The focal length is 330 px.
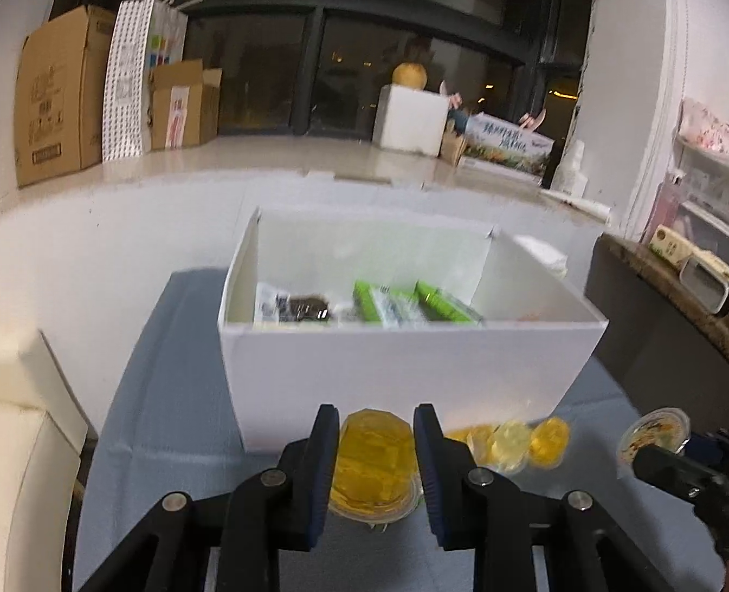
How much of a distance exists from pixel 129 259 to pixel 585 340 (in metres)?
0.605

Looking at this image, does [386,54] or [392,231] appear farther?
[386,54]

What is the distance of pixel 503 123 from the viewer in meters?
0.749

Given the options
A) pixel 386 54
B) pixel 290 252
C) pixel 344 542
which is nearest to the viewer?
pixel 344 542

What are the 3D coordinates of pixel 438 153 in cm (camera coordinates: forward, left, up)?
(83.7, -19.6, 39.4)

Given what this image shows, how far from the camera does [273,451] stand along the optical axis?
0.220 metres

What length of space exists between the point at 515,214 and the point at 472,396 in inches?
17.76

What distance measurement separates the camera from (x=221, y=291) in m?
0.398

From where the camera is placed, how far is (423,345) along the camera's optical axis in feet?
0.601

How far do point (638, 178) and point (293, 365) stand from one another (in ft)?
2.831

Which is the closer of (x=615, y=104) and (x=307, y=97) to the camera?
(x=615, y=104)

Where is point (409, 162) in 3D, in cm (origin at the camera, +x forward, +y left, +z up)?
(67.8, -9.4, 29.0)

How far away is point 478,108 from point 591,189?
490 mm

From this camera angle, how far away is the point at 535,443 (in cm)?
24.0

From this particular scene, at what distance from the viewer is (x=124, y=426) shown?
0.686ft

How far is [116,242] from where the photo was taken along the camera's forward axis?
420mm

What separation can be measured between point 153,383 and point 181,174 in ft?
1.021

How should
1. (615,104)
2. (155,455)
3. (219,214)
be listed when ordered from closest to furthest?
1. (155,455)
2. (219,214)
3. (615,104)

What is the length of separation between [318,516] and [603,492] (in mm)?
297

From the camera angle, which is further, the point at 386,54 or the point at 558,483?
the point at 386,54

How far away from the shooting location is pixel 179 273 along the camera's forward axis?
0.435 m

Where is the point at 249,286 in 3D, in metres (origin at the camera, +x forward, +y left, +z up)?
(0.283, 0.102, 0.009)

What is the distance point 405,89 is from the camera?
72.8 cm
